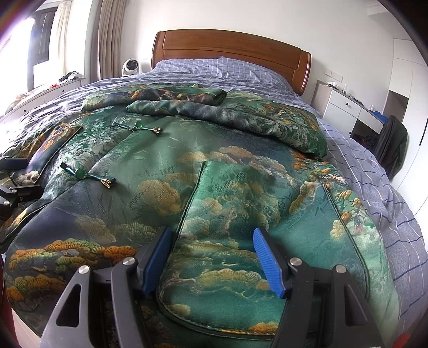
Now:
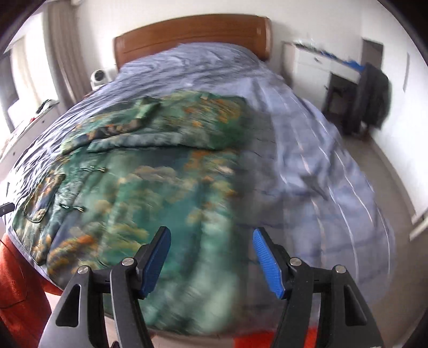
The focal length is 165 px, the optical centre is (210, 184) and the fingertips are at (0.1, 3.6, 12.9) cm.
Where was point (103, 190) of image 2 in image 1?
[162, 161]
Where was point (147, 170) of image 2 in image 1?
[244, 154]
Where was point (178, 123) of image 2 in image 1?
[262, 113]
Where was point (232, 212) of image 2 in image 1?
[374, 224]
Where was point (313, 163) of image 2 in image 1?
[384, 194]
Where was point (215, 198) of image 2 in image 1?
[348, 208]
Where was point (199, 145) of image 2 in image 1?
[298, 144]
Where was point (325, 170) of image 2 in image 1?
[392, 202]
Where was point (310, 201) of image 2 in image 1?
[391, 227]
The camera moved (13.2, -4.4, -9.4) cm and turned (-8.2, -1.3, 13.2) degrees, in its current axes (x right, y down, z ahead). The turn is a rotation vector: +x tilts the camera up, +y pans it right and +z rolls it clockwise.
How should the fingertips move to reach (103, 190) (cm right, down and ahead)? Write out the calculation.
In image 1: (162, 161)
Lens distortion: too large to triangulate
Estimated depth ≈ 23.0 cm
Right of the camera ≈ -17.5 cm
Down from the camera ≈ 1.0 cm
From the fingertips = (right, down, depth) - fingertips = (-17.5, 1.0, 23.0) - (0.1, 3.6, 12.9) = (-17.6, -2.6, 10.1) cm
Between the fingers? no
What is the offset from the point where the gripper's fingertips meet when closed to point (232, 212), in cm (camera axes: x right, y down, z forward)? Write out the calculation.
In image 1: (374, 224)
Lens distortion: too large to triangulate
Estimated depth ≈ 17.5 cm
Right of the camera = (x - centre x) · depth / focal length = (232 - 210) · 17.5 / 165 = 2.3 cm
Down from the camera = (y - centre y) · depth / focal length = (212 - 184) · 17.5 / 165 = 3.0 cm
From the fingertips = (right, down, depth) - fingertips = (2.3, 3.0, 17.5) - (0.1, 3.6, 12.9) = (2.2, -0.6, 4.6) cm
Between the fingers? no
